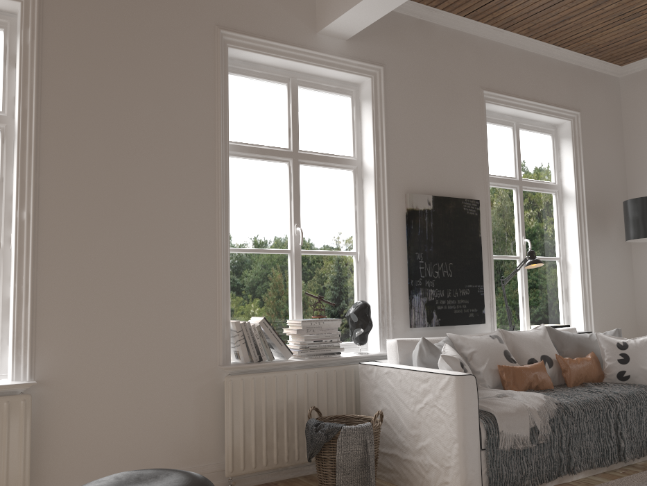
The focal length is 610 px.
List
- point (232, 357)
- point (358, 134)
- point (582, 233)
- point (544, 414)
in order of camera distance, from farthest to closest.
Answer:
point (582, 233) > point (358, 134) > point (232, 357) > point (544, 414)

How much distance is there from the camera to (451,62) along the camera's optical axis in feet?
15.0

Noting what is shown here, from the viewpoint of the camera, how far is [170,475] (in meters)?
2.10

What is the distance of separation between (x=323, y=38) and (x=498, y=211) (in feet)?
6.76

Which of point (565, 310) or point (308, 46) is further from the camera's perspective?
point (565, 310)

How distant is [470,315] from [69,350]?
268 centimetres

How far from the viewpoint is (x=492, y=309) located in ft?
15.0

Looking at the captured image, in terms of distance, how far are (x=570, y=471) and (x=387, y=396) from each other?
3.44 ft

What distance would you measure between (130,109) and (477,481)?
2.58 m

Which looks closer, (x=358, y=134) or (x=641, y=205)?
(x=358, y=134)

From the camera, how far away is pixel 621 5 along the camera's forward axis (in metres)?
4.48

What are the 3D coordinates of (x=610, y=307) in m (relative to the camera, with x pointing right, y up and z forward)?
(2.50, -0.56, 5.37)

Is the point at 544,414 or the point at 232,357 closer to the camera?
the point at 544,414

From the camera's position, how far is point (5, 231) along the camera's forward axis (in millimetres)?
3036

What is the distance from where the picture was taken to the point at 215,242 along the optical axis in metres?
3.44

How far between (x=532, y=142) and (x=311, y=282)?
8.43 feet

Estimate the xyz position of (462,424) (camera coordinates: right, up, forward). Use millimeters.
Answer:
(676, -879, 2990)

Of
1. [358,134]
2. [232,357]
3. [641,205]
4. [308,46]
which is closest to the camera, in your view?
[232,357]

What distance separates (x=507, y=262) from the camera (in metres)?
5.02

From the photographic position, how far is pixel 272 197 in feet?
12.8

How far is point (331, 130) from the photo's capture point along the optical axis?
420cm

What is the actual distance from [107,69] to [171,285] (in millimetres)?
1183

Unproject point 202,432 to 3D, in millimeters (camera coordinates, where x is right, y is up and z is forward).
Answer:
(-652, -1019, 3301)
